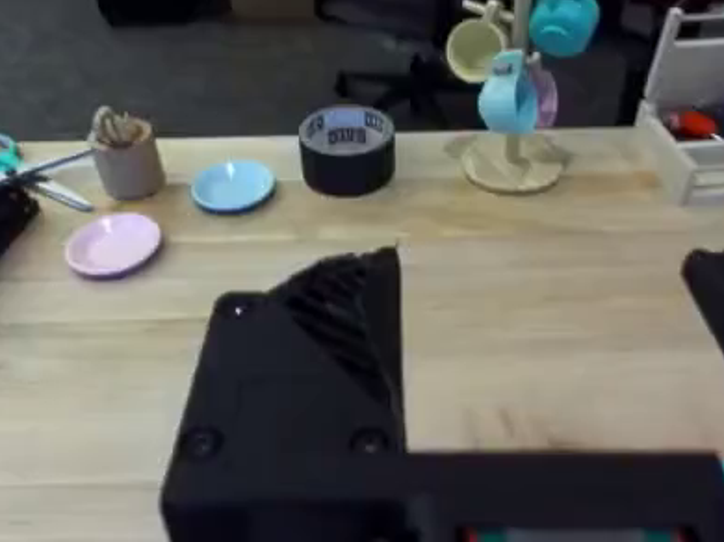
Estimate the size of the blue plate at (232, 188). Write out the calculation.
Physical size ~ 8.0 cm
Edges: (192, 186), (273, 186)
Size in the image = 273 - 192 = 81 px
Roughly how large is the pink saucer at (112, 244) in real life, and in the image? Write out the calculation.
Physical size ~ 8.1 cm
Edges: (65, 245), (158, 245)
Size in the image = 158 - 65 = 93 px
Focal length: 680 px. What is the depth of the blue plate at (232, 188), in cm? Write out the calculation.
Distance from the camera = focal length * physical size / size in the image = 680 * 8.0 / 81 = 67.2 cm
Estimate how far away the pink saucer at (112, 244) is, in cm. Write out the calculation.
Distance from the camera = focal length * physical size / size in the image = 680 * 8.1 / 93 = 59.2 cm
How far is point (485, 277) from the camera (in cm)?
56.3
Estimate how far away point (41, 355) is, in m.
0.508
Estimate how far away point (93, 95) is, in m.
2.670
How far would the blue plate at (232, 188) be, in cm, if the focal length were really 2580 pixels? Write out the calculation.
Distance from the camera = focal length * physical size / size in the image = 2580 * 8.0 / 81 = 254.8 cm
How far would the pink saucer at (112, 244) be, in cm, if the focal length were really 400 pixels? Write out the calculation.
Distance from the camera = focal length * physical size / size in the image = 400 * 8.1 / 93 = 34.8 cm
